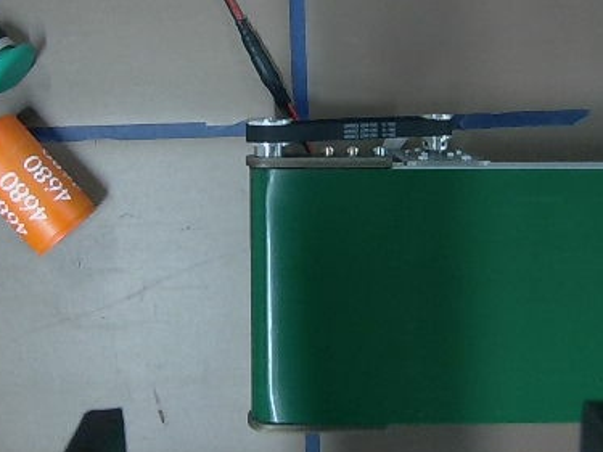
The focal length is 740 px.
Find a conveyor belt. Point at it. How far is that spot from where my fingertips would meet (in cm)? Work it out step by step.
Where the fingertips would meet: at (346, 422), depth ≈ 16.0 cm
Conveyor belt: at (525, 288), depth ≈ 42.5 cm
Forward = object depth − fingertip depth = 42.5 − 16.0 = 26.5 cm
Right of the fingertips ≈ 12.1 cm
Down from the fingertips ≈ 2.0 cm
Total distance = √(forward² + right² + down²) = √(26.5² + 12.1² + 2.0²) = 29.2 cm
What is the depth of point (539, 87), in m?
0.487
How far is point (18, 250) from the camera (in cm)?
50.1
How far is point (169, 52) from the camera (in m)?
0.485
